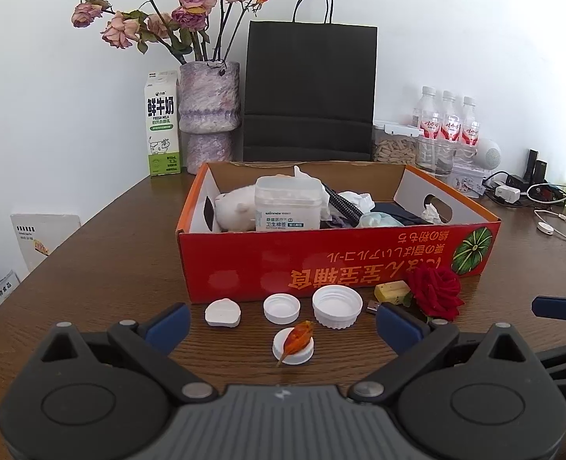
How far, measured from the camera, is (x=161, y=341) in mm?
102

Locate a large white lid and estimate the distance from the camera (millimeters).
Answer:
[337,306], 229 millimeters

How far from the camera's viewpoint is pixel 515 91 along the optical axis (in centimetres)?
56.0

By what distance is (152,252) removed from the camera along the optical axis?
32.4 cm

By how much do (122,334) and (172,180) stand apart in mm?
553

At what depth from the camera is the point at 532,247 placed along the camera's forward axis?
0.354 m

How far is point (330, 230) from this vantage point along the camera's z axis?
0.225m

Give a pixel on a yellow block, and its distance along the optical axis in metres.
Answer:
(391,290), 0.251 metres

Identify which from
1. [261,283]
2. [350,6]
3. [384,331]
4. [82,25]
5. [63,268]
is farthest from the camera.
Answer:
[350,6]

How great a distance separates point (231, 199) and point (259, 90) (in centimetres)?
29.6

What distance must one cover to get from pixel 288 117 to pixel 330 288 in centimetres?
40.4

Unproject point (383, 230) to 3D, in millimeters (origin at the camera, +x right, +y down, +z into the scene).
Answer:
(83, 0, 232)

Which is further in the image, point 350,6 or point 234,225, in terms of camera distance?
point 350,6

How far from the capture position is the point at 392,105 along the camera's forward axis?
621mm

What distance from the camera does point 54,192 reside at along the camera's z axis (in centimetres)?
74.2

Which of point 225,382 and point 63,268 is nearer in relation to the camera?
point 225,382

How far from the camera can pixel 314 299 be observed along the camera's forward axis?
0.234 m

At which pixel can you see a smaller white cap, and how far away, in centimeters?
(281,308), 23.3 centimeters

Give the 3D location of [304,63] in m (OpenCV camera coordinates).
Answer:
(0.041, -0.322, 0.499)

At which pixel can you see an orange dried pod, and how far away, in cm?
(298, 337), 18.6 cm

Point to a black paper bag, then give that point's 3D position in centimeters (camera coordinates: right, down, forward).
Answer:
(310, 92), at (5.2, -26.7, 52.2)

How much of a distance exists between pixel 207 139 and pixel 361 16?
1.508 ft

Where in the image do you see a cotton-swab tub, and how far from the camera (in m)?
(288, 205), 0.277 m
